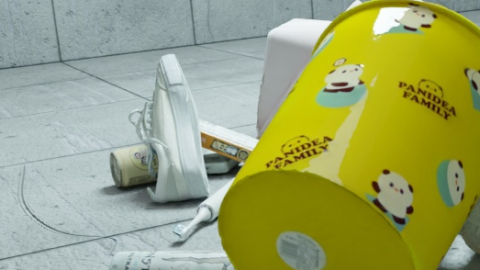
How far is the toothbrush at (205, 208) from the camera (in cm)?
110.4
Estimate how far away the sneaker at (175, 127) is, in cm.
122.7
